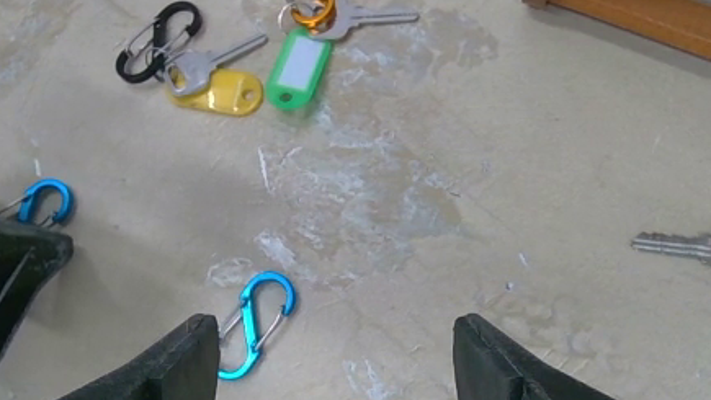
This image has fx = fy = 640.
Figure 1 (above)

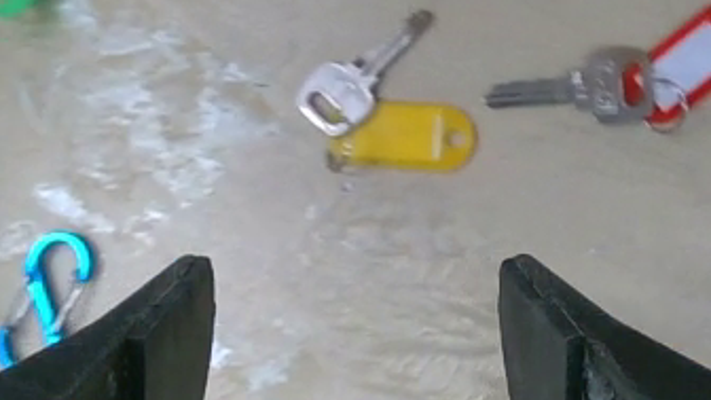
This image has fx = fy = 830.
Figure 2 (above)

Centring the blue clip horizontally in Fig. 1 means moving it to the right.
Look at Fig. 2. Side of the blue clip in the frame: left.
